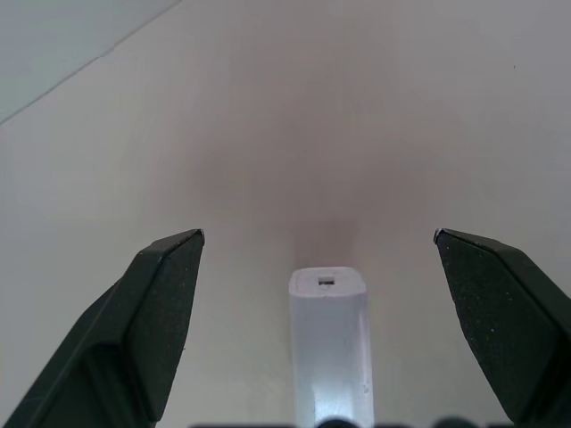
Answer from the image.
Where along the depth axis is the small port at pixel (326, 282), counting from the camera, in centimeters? 11.1 centimeters.
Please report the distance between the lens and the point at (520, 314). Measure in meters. 0.067 meters.
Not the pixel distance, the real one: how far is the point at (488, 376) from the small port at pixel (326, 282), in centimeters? 4.9 centimeters.
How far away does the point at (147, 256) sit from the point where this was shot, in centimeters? 7.4 centimeters.
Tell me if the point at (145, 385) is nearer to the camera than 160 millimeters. Yes.
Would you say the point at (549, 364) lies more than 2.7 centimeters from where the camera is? Yes.
